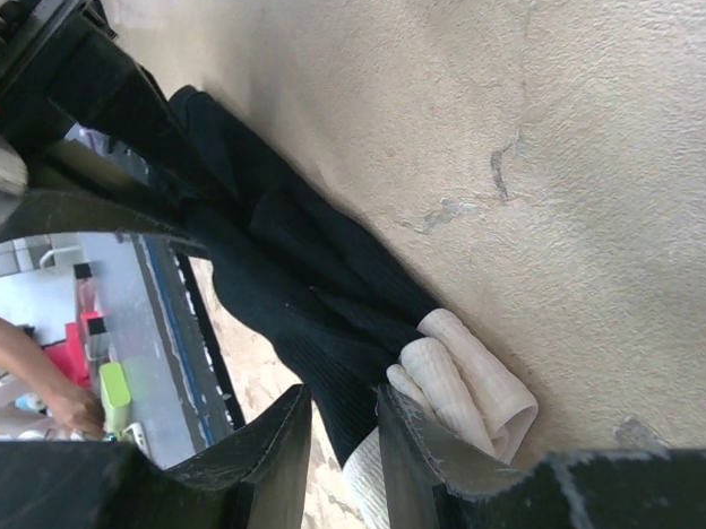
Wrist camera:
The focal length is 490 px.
> Please determine whether point (389, 454) is closer to the camera than point (263, 198). Answer yes or no.
Yes.
